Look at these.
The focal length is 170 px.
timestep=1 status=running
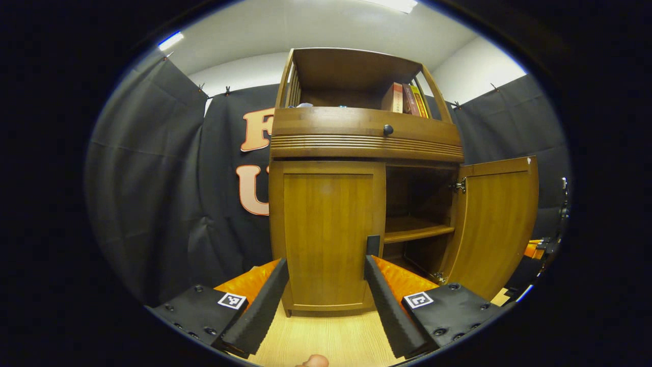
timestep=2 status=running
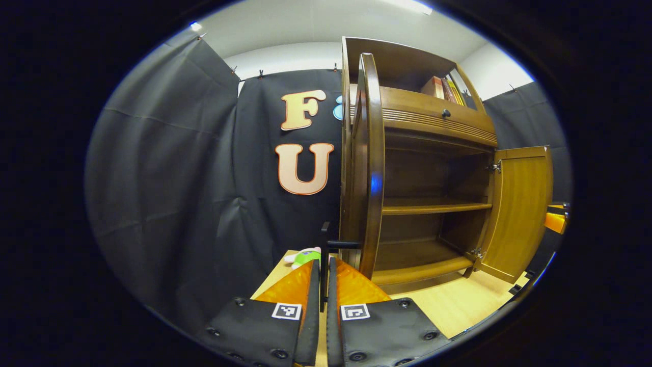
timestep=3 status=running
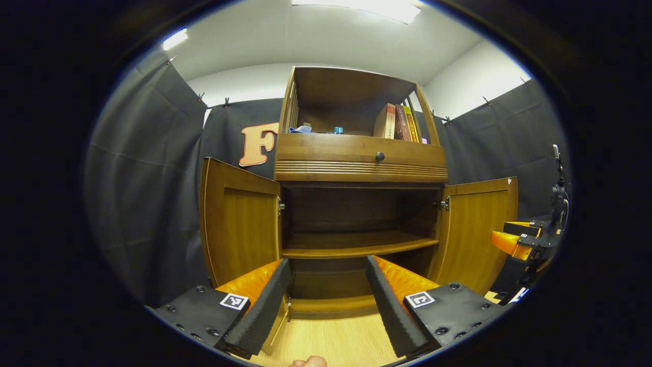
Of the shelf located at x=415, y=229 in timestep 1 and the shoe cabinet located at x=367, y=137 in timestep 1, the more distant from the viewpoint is the shelf.
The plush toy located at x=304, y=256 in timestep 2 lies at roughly 0.611 m from the camera.
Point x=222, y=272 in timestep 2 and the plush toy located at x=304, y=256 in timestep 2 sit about 0.479 m from each other.
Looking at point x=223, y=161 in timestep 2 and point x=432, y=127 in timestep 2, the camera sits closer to point x=432, y=127 in timestep 2.
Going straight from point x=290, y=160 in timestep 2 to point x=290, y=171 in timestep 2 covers 0.067 m.
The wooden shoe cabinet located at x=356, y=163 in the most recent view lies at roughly 0.430 m from the camera.
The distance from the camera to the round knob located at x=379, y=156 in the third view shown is 0.421 m.
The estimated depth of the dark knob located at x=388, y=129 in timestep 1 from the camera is 0.357 m.
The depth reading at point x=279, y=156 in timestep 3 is 0.415 m.
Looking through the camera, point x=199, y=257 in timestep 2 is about 0.510 m away.
